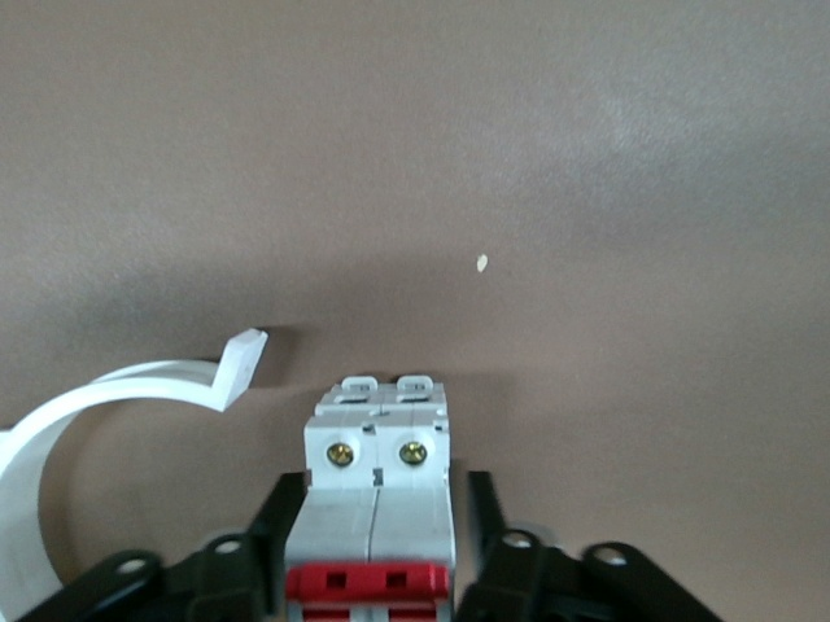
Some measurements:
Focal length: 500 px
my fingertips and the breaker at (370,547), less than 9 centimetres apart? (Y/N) Y
